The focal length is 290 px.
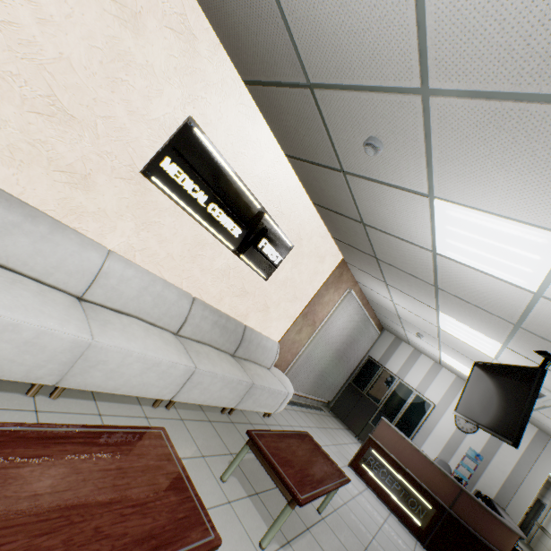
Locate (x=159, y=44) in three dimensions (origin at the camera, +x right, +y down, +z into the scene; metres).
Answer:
(-0.98, -1.96, 2.41)

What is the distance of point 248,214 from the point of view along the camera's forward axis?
3789mm

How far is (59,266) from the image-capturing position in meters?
2.44

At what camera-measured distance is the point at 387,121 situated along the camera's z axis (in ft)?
6.99

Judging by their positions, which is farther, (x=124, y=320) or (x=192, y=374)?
(x=192, y=374)

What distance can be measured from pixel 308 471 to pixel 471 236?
2.84 m

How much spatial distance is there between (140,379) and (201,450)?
41.0 inches

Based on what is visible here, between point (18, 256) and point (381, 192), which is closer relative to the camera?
point (18, 256)

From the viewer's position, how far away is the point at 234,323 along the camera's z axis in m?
4.42

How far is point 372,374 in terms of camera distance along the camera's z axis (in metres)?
9.02

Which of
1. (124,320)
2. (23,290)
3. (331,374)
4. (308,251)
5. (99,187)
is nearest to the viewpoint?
(23,290)

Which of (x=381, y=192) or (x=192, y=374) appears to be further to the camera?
(x=192, y=374)

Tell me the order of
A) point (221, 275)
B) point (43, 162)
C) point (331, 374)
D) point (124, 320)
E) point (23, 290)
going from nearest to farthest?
point (23, 290)
point (43, 162)
point (124, 320)
point (221, 275)
point (331, 374)

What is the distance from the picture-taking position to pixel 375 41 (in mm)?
1682

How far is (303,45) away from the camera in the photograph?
2.06 meters

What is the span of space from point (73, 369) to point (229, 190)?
2.35 m

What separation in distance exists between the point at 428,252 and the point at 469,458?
736 centimetres

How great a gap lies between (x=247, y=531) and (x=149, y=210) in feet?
10.3

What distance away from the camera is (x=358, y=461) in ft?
19.0

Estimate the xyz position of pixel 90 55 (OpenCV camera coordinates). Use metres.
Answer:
(-1.41, -1.67, 2.18)

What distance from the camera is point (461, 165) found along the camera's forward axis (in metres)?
2.01

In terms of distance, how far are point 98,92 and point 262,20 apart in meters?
1.41

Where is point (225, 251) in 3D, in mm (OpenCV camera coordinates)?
(-678, -329, 3889)
